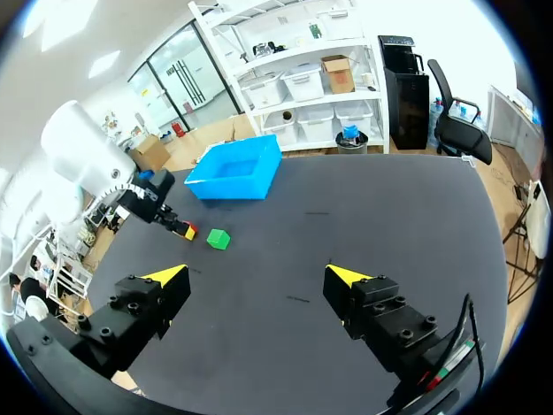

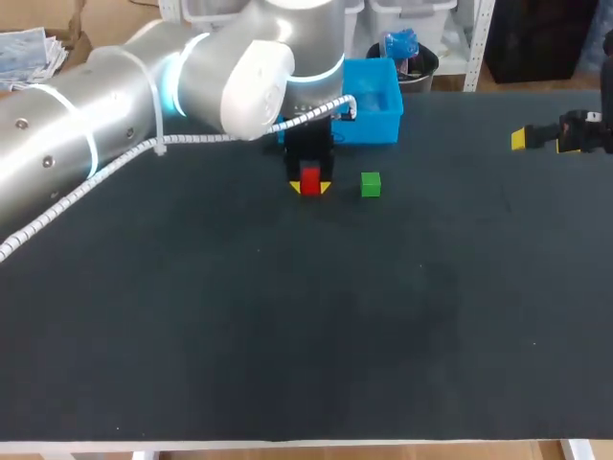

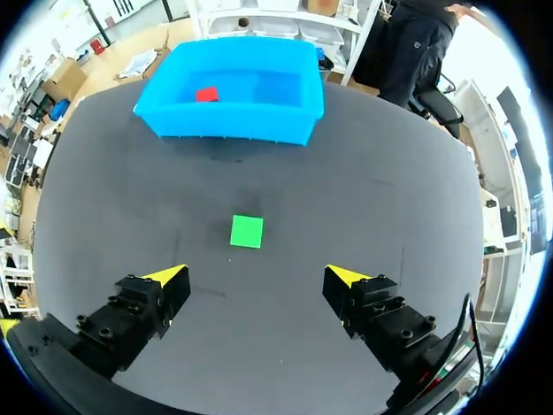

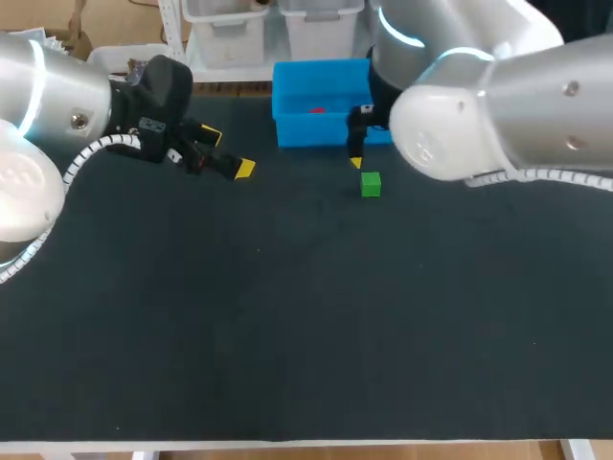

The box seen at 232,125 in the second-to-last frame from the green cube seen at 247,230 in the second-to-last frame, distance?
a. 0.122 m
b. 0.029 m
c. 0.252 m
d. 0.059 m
a

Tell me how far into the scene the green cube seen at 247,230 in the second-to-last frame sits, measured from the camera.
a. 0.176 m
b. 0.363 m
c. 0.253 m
a

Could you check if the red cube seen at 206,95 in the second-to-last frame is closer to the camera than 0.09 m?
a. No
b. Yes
a

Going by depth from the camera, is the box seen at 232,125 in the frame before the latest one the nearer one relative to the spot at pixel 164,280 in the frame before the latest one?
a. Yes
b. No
b

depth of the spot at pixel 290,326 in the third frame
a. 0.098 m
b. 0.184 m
b

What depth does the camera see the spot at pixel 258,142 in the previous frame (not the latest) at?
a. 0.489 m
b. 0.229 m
b

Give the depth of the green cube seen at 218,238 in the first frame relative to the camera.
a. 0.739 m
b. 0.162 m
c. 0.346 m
c

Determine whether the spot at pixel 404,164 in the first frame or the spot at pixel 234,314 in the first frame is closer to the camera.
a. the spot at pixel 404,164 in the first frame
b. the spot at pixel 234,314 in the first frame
b

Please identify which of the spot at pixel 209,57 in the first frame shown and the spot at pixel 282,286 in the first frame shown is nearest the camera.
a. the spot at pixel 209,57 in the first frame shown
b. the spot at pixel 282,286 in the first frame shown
b

